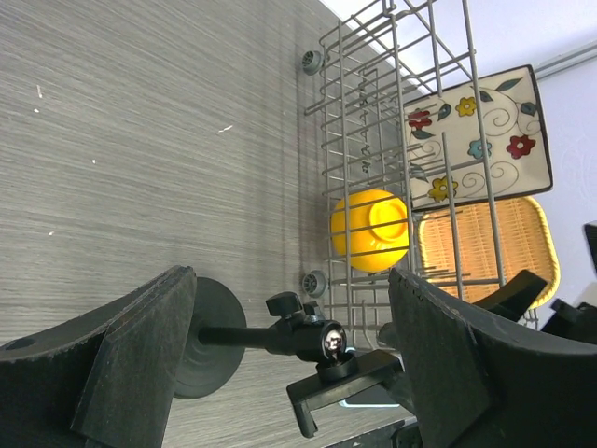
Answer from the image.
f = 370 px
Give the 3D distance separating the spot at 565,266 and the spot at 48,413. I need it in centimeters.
approx. 94.3cm
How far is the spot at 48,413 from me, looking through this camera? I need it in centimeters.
approx. 6.0cm
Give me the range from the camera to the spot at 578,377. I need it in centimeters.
approx. 5.0cm
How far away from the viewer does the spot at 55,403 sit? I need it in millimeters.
approx. 61mm
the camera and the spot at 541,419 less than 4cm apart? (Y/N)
N
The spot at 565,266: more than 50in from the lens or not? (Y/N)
N
